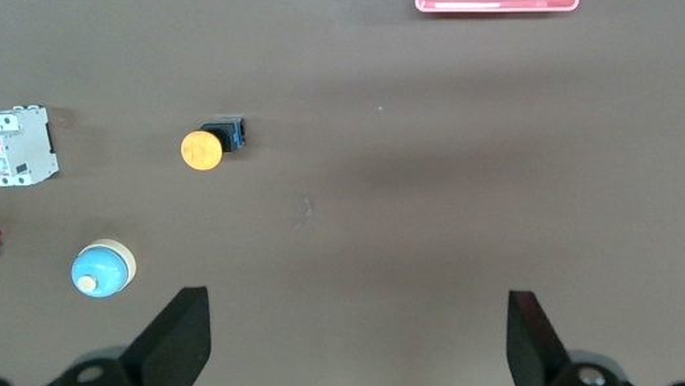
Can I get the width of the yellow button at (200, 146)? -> 3.7 cm
